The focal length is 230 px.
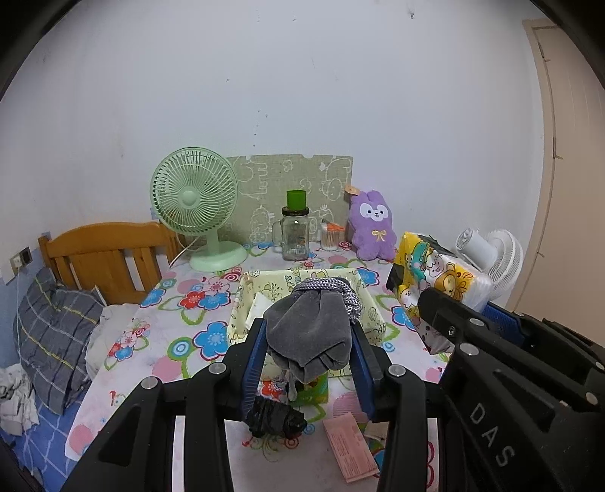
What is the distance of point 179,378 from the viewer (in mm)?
292

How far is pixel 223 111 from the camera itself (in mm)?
560

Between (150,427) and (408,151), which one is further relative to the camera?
(408,151)

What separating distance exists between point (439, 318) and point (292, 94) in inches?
28.02

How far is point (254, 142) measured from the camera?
2.034 feet

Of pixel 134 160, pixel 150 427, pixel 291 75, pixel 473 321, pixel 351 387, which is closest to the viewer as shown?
pixel 150 427

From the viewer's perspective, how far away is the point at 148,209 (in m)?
0.665

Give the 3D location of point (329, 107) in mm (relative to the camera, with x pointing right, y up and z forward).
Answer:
(75, 473, 585)

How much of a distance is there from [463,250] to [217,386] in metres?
0.851

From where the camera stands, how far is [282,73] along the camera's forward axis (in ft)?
1.706

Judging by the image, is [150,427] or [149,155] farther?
[149,155]

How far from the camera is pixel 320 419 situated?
25.2 centimetres

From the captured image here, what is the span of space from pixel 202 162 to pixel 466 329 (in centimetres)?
52.1

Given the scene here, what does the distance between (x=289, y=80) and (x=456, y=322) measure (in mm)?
739

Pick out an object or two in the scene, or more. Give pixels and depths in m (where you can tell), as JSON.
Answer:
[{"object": "green box", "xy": [315, 389], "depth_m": 0.257}, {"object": "pale yellow fabric basket", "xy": [372, 317], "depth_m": 0.303}, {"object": "purple plush bunny", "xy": [372, 225], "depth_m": 0.640}, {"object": "wooden chair", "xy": [102, 257]}, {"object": "pink paper packet", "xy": [350, 446], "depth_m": 0.206}, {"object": "rolled grey sock", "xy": [314, 333], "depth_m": 0.101}]

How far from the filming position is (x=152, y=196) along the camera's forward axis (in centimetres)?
44.9

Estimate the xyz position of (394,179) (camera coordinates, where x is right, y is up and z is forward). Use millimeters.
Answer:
(298, 284, 702)

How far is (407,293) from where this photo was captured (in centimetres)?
14.0
